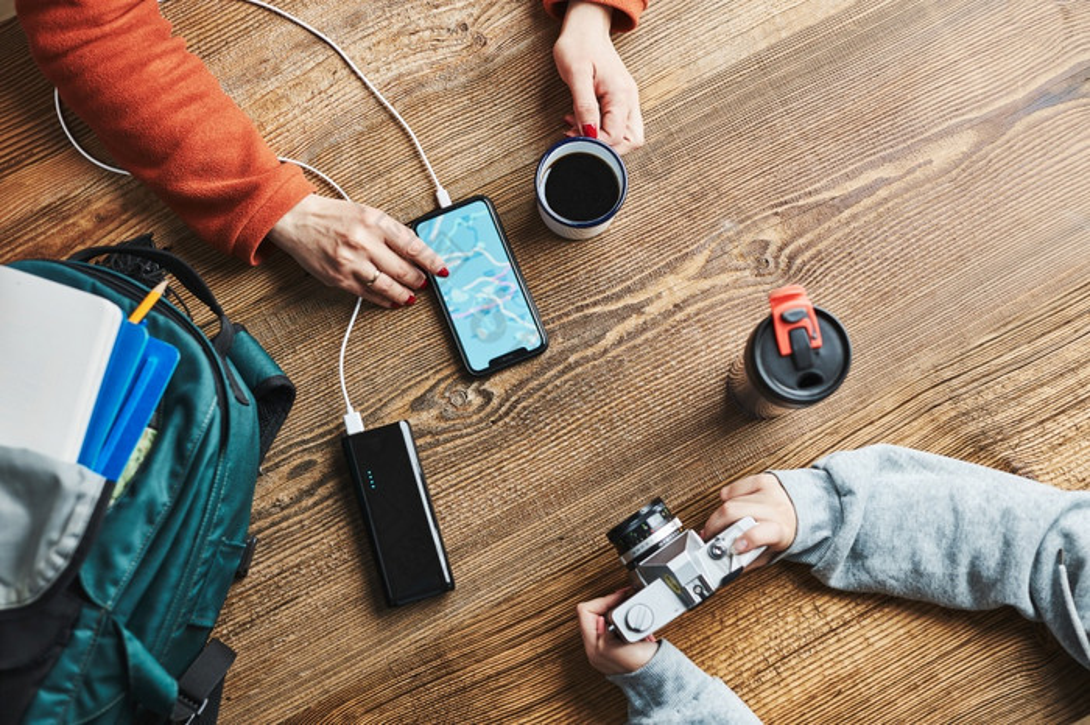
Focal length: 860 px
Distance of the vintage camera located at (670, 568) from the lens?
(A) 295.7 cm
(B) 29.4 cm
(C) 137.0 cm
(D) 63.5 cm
D
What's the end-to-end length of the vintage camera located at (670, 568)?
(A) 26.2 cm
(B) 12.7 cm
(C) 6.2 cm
B
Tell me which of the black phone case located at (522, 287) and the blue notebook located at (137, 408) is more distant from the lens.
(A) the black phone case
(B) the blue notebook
A
